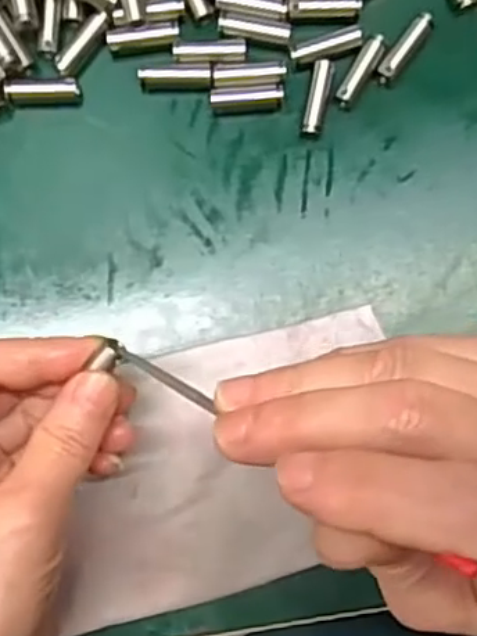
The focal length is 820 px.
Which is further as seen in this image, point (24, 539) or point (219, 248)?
point (219, 248)

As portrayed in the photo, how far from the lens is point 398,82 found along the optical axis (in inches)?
11.63

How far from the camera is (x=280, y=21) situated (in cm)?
29.2

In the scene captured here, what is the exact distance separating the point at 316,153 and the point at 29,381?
12.7 centimetres

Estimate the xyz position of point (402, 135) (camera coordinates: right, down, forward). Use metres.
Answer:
(0.057, -0.062, 0.295)

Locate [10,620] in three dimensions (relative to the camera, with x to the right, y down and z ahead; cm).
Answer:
(-6.3, 8.3, 21.5)

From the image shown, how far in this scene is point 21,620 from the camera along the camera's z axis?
217mm

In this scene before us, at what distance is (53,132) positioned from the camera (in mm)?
294

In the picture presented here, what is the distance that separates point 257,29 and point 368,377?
15.7 cm

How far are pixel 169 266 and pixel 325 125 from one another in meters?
0.07

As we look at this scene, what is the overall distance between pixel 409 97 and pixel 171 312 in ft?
0.36

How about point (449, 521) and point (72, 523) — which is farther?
point (72, 523)

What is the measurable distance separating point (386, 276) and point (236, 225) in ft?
0.18

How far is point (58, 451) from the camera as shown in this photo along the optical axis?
233 millimetres

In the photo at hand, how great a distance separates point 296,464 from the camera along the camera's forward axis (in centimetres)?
16.5

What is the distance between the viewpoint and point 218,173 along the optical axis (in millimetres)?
291

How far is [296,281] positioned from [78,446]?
0.10 meters

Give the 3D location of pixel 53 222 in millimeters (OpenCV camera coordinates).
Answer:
(-65, -33, 291)

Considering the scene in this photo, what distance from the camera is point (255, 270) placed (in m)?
0.29

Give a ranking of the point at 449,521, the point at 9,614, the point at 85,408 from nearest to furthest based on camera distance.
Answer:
the point at 449,521 → the point at 9,614 → the point at 85,408

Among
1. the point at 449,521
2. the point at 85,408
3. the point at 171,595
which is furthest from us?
the point at 171,595

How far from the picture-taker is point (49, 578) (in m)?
0.22

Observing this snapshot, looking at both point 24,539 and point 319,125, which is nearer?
point 24,539
